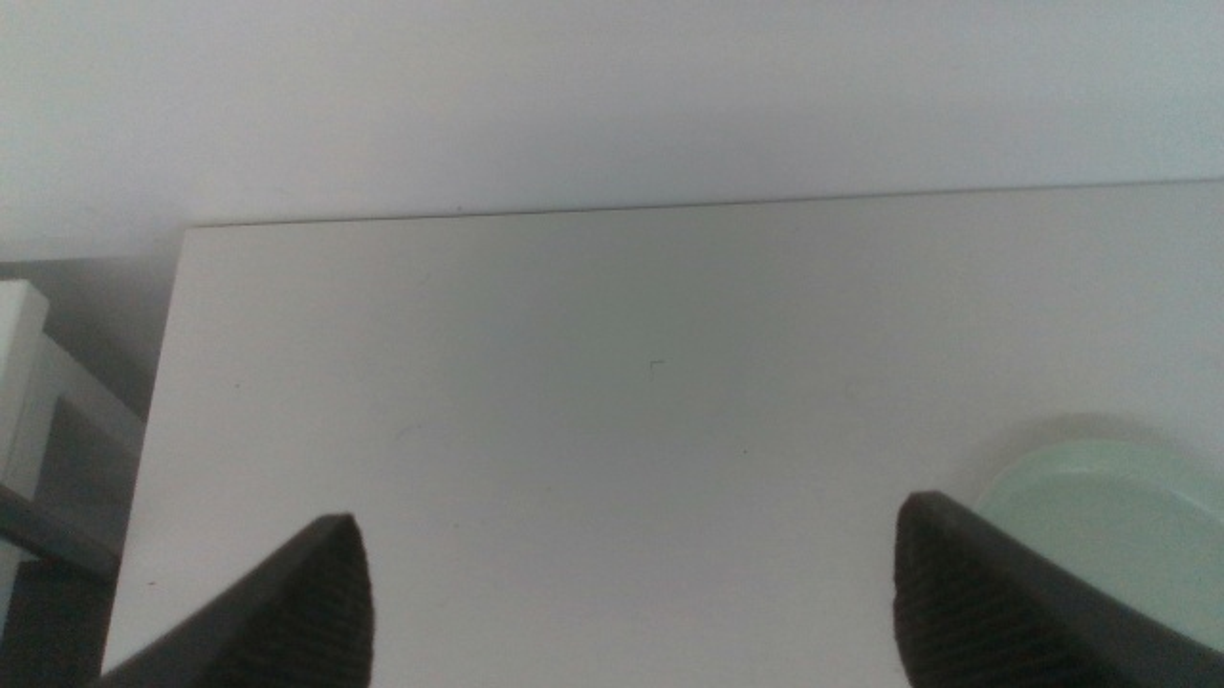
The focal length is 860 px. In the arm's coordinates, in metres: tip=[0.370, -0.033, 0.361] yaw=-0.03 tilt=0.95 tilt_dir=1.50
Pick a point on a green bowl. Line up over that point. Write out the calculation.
Green bowl: at (1119, 536)
Spot straight below the gripper: below the image
Gap right in the image ≈ 0.273 m
Gap up in the image ≈ 0.113 m
Image right, in the arm's axes = (cos(yaw), sin(yaw)) = (cos(-0.03), sin(-0.03)) = (1.000, -0.030)
Image up, in the arm's axes = (-sin(yaw), cos(yaw)) = (0.030, 1.000)
Move = gap right × image right + gap up × image up = 0.273 × (1.000, -0.030) + 0.113 × (0.030, 1.000) = (0.276, 0.105) m
Goal = tip + move = (0.370, -0.033) + (0.276, 0.105) = (0.646, 0.072) m
Distance to move = √(0.276² + 0.105²) = 0.295 m
Lined up before the move (within 0.02 m)? 0.295 ≥ 0.02, so no
